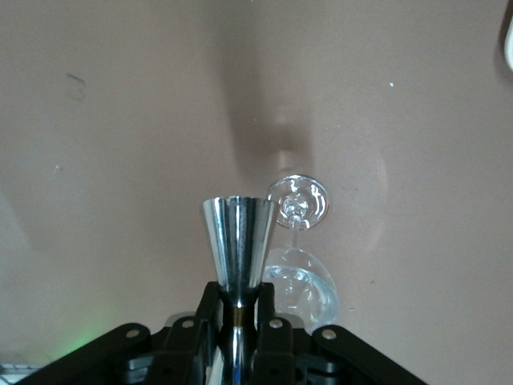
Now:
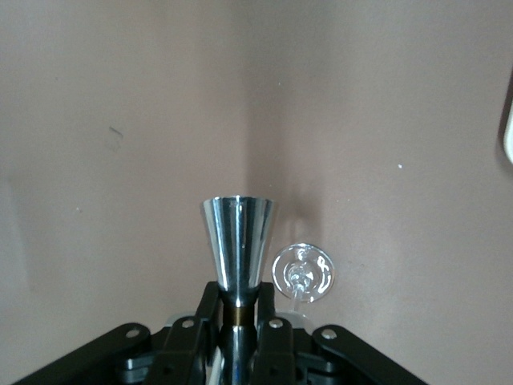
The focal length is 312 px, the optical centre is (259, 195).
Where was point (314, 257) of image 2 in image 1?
[307, 187]
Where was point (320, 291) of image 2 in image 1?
[316, 218]
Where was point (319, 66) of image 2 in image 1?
out of view
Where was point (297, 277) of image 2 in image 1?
[293, 208]
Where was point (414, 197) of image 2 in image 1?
[406, 116]
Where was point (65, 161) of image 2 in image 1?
[28, 118]
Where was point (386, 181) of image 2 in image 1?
[377, 102]
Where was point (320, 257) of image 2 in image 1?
[313, 186]
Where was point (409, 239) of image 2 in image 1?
[401, 159]
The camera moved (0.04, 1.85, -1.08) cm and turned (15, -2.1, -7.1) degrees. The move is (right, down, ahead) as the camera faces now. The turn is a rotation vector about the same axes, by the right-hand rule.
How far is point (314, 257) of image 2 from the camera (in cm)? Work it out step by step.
Same point in image 1: (307, 187)
Lens distortion: small
Without the rotation = (307, 187) rotated by (-15, 2.1, 7.1) degrees = (316, 277)
Parallax in y = 277 − 257 = 20 px
Pixels from centre = 277 − 195 = 82 px
Depth = (focal length × move down − pixels from centre × move ahead) ÷ parallax = (312 × 1.85 − 82 × (-1.08)) ÷ 20 = (577.2 − (-88.56)) ÷ 20 = 665.76 ÷ 20 = 33.3 cm
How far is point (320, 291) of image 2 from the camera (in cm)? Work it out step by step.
Same point in image 1: (316, 218)
Lens distortion: small
Without the rotation = (316, 218) rotated by (-15, 2.1, 7.1) degrees = (323, 312)
Parallax in y = 312 − 291 = 21 px
Pixels from centre = 312 − 195 = 117 px
Depth = (focal length × move down − pixels from centre × move ahead) ÷ parallax = (312 × 1.85 − 117 × (-1.08)) ÷ 21 = (577.2 − (-126.36)) ÷ 21 = 703.56 ÷ 21 = 33.5 cm
